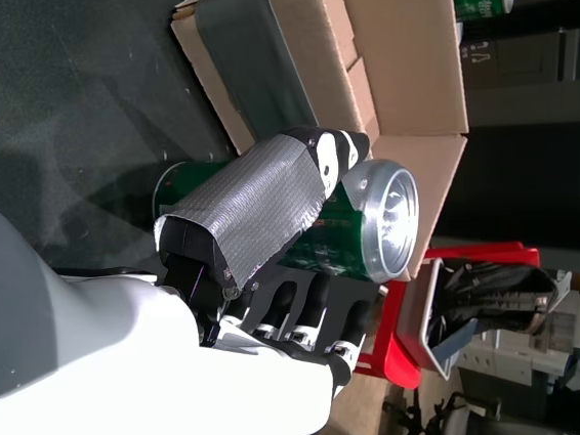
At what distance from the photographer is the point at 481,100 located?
6.982 ft

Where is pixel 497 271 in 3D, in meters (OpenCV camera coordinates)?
(0.639, 0.168, 1.240)

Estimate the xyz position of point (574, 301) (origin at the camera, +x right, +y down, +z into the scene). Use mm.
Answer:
(2511, 743, 3544)

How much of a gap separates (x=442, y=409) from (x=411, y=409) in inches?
7.98

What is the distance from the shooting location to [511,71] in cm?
195.5

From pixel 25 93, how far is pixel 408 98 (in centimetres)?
33.9

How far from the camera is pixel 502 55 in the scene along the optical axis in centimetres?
192.0

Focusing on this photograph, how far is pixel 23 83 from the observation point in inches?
6.26

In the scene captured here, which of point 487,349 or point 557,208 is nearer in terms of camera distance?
point 557,208

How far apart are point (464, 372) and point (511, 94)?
294.4 centimetres

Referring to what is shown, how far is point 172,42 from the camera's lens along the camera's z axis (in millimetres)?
221

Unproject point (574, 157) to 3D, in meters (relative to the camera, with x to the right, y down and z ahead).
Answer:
(1.525, -0.324, 2.171)

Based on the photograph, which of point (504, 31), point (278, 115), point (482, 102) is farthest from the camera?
point (482, 102)

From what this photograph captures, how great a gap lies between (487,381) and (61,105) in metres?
4.47

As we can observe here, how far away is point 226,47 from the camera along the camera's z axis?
0.21m

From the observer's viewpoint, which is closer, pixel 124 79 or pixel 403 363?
pixel 124 79

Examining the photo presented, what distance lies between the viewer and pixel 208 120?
247 mm

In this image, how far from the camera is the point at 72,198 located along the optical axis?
17.8 centimetres

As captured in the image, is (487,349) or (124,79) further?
(487,349)

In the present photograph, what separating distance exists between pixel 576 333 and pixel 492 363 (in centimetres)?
71.4

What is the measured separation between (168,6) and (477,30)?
2.213 ft

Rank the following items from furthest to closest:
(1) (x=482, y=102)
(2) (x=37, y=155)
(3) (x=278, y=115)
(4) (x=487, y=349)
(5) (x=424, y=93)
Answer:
(4) (x=487, y=349) > (1) (x=482, y=102) > (5) (x=424, y=93) > (3) (x=278, y=115) > (2) (x=37, y=155)

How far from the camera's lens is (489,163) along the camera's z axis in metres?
2.42
